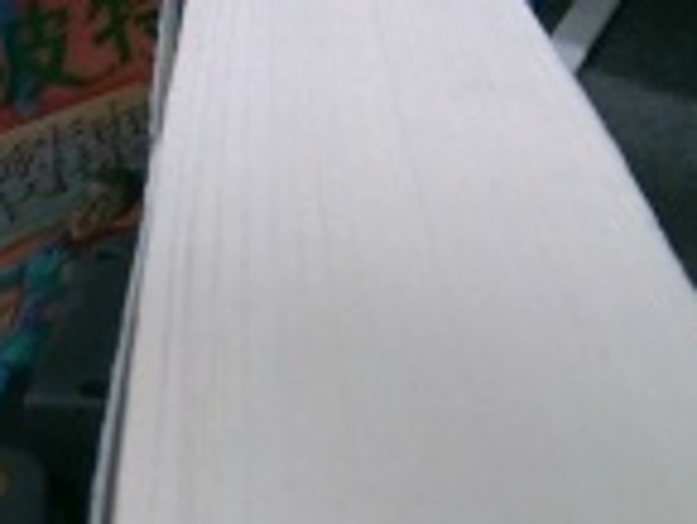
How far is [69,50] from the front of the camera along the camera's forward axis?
0.706ft

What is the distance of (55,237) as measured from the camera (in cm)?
24.6

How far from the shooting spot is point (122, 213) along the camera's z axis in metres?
0.258

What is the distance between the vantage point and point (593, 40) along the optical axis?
5.776ft

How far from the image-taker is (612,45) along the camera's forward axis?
1.784 meters

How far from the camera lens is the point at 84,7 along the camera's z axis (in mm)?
212

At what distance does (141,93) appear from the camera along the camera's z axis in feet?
0.777

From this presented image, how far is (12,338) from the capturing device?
25.3 cm

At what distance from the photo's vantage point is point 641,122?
64.64 inches
